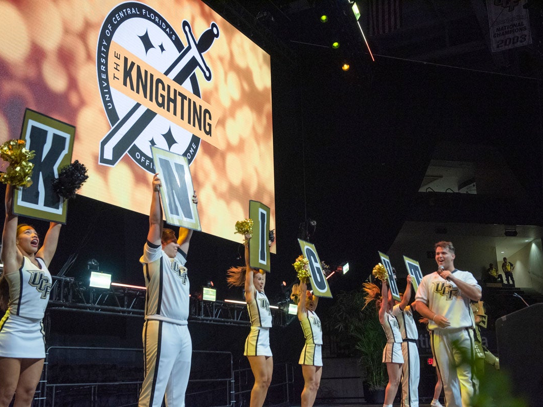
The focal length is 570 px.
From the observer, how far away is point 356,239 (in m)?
10.3

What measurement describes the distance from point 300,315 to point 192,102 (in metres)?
2.77

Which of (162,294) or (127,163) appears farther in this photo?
(127,163)

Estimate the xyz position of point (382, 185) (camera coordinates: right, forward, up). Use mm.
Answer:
(2070, 10600, 337)

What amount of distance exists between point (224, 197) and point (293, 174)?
10.7ft

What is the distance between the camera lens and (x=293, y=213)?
9814 millimetres

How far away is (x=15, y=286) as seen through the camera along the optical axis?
3.44 metres

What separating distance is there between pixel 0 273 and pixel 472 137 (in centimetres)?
1105

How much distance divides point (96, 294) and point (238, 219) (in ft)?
6.32

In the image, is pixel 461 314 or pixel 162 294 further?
pixel 461 314

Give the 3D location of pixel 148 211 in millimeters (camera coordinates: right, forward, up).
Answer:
(-1272, 5887, -82)

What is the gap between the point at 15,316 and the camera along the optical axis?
134 inches

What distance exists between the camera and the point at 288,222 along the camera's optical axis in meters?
9.58

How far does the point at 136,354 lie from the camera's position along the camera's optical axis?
6.98 meters

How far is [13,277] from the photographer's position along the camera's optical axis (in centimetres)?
343

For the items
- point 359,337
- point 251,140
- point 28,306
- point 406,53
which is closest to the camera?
point 28,306

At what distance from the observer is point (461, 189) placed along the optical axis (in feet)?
67.5

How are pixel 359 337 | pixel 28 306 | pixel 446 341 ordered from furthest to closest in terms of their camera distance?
pixel 359 337
pixel 446 341
pixel 28 306

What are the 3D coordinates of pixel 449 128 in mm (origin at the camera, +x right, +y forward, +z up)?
(3703, 11816, 1561)

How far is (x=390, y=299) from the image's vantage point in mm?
7458

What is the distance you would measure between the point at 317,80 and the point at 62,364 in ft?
22.6

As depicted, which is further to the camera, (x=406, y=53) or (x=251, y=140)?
(x=406, y=53)

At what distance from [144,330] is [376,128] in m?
7.92
